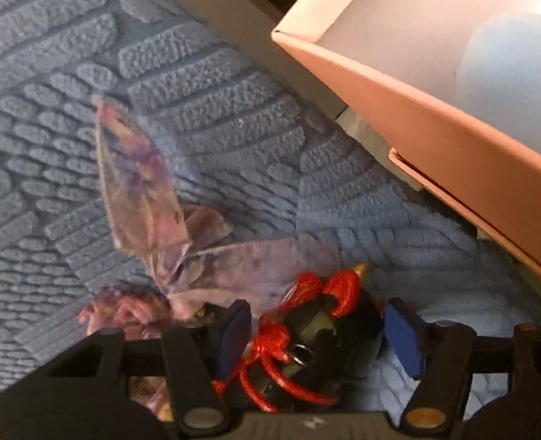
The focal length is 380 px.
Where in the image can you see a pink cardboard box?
(514, 188)

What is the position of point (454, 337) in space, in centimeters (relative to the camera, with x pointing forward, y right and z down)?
(8.2, 4.5, 2.9)

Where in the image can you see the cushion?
(29, 81)

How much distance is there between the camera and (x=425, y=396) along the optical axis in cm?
6.1

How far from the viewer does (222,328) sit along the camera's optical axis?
0.342 feet

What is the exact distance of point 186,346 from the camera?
86mm

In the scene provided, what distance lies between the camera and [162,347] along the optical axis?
8.6 cm

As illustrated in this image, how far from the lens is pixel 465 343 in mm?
79

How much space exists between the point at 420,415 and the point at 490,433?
1.3 centimetres

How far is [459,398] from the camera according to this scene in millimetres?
60

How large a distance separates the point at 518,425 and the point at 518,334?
1.34 inches

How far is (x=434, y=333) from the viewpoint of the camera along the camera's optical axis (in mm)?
91

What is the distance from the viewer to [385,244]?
16.3cm

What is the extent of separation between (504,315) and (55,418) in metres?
0.180

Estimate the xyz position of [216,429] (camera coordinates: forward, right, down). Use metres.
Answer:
(0.057, -0.010, 0.035)
